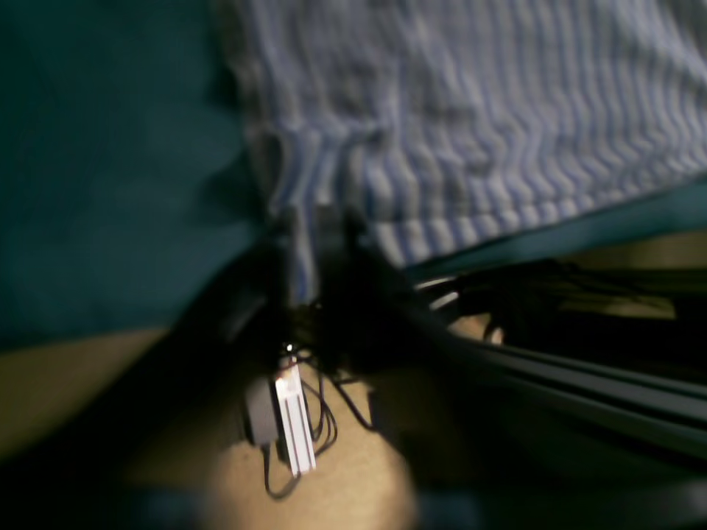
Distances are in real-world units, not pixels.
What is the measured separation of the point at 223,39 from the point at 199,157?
61 mm

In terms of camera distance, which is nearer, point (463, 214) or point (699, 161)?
point (463, 214)

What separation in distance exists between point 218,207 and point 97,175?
0.181 ft

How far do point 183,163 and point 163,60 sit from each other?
50 millimetres

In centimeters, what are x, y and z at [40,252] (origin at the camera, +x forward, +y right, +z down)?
(16.3, -13.7, -0.6)

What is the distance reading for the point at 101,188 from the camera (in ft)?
0.570

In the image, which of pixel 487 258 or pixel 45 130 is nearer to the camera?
pixel 45 130

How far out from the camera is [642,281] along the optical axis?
96.1 cm

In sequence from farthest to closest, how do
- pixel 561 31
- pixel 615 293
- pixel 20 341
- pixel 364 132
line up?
pixel 615 293, pixel 561 31, pixel 364 132, pixel 20 341

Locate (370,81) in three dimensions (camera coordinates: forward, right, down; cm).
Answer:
(22.2, 0.9, -10.1)

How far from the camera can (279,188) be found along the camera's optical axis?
0.201m

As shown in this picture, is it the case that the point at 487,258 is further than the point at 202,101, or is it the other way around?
the point at 487,258

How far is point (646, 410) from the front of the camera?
0.223m

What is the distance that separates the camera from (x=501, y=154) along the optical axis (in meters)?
0.256

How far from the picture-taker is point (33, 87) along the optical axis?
0.162 metres

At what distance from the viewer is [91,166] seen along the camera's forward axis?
6.77 inches

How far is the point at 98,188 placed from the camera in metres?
0.173

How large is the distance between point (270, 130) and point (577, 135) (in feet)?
0.697

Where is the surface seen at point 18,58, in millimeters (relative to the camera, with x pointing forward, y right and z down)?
(160, -145, -90)

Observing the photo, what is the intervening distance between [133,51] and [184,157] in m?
0.053

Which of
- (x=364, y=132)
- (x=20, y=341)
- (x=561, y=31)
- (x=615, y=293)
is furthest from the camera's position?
(x=615, y=293)

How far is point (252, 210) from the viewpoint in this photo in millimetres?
203

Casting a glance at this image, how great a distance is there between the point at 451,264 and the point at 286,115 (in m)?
0.132
